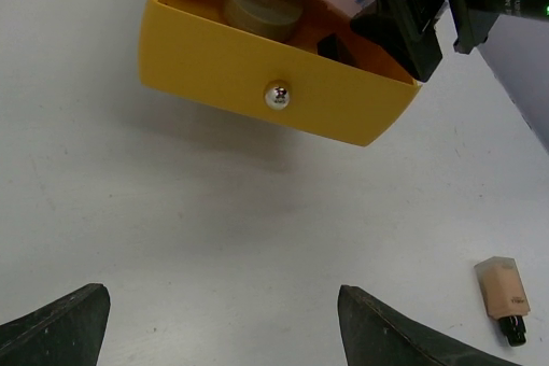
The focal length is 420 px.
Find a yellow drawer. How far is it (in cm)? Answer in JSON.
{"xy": [195, 57], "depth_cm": 32.5}
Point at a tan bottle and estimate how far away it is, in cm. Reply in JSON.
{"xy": [504, 294], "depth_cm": 47.4}
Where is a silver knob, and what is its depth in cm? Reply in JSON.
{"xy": [277, 95], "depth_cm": 33.8}
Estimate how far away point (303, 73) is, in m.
0.329
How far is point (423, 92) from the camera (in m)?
0.630
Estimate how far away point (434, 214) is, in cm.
53.1
